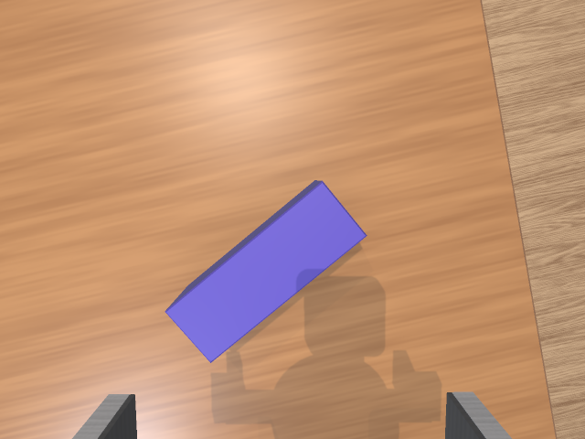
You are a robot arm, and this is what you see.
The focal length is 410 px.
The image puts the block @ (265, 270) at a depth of 20 cm.
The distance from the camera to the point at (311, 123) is 24 cm.
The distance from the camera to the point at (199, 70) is 24 cm.
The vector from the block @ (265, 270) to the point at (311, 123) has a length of 10 cm.
